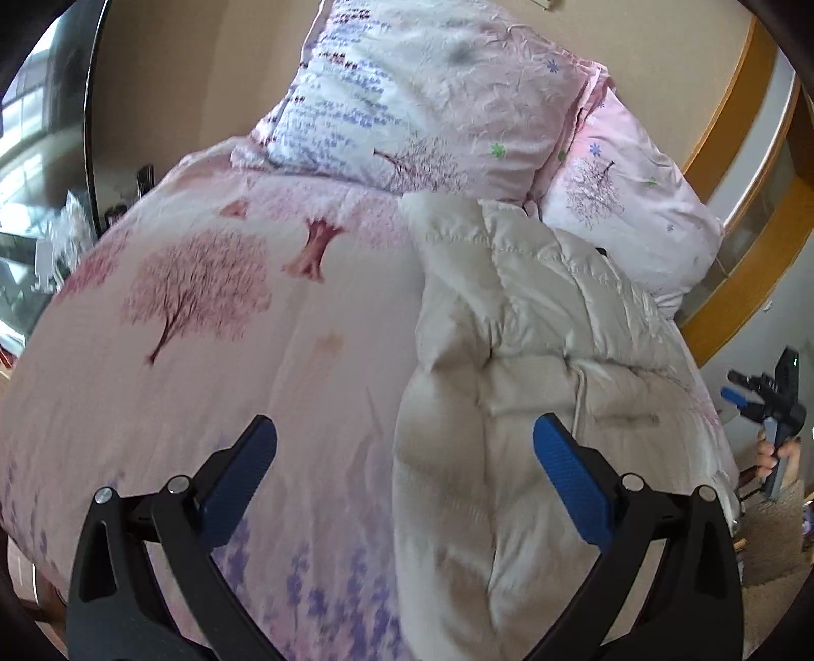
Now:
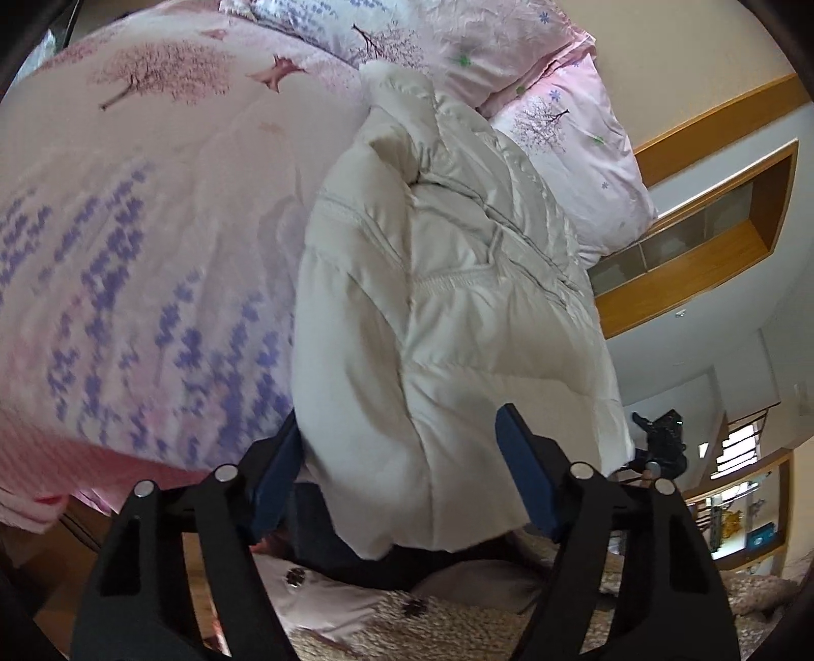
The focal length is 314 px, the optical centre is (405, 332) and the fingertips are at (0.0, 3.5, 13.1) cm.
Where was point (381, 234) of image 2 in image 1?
[462, 495]
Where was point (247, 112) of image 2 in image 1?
[298, 329]
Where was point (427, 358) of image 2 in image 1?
[510, 585]
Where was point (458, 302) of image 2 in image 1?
[541, 522]
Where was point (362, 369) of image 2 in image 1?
[454, 618]
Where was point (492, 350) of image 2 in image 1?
[574, 547]
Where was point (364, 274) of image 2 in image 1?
[449, 547]
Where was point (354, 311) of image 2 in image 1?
[444, 580]
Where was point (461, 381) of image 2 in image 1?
[540, 593]
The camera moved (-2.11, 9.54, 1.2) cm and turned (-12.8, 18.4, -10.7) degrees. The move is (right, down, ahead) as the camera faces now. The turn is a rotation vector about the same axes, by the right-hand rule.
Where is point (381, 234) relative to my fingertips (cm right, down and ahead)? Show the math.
Match in image 1: (462, 495)
Lens distortion: too large to triangulate
Depth: about 15.4 cm
Right of the camera: about -1.2 cm
Down from the camera: about -5.0 cm
From the fingertips = (right, down, depth) - fingertips = (-1.2, -5.0, 15.4) - (0.0, 3.5, 13.1) = (-1.2, -8.5, 2.3) cm
Between the fingers? no
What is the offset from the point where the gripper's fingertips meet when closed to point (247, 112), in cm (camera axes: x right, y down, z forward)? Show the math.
Match in image 1: (298, 329)
Lens distortion: too large to triangulate
Depth: about 16.9 cm
Right of the camera: about -11.9 cm
Down from the camera: about -16.5 cm
From the fingertips = (right, down, depth) - fingertips = (-11.9, -16.5, 16.9) - (0.0, 3.5, 13.1) = (-11.9, -20.0, 3.8) cm
Between the fingers? no
